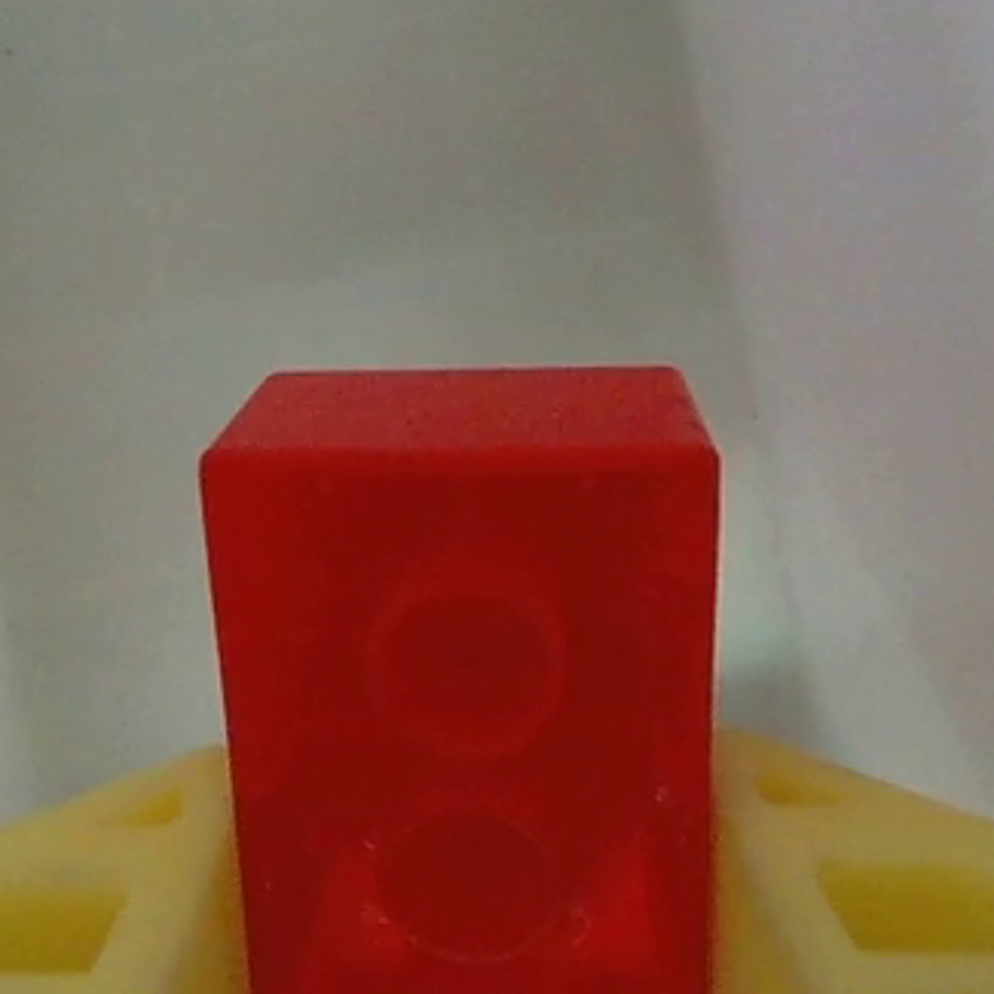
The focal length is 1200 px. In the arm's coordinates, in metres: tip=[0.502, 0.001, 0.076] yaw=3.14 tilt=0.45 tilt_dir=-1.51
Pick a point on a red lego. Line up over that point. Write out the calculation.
Red lego: at (463, 668)
Going straight down, the gripper lands at: (471, 795)
Gap right in the picture ≈ 0.001 m
Gap up in the picture ≈ 0.015 m
Picture right, in the arm's axes = (cos(yaw), sin(yaw)) = (cos(3.14), sin(3.14)) = (-1.000, 0.002)
Picture up, in the arm's axes = (-sin(yaw), cos(yaw)) = (-0.002, -1.000)
Move = gap right · picture right + gap up · picture up = 0.001 · (-1.000, 0.002) + 0.015 · (-0.002, -1.000) = (-0.001, -0.015) m
Target = tip + move = (0.502, 0.001) + (-0.001, -0.015) = (0.501, -0.014) m
Distance to move = √((-0.001)² + (-0.015)²) = 0.015 m
Already lined up (within 0.02 m)? 0.015 < 0.02, so yes
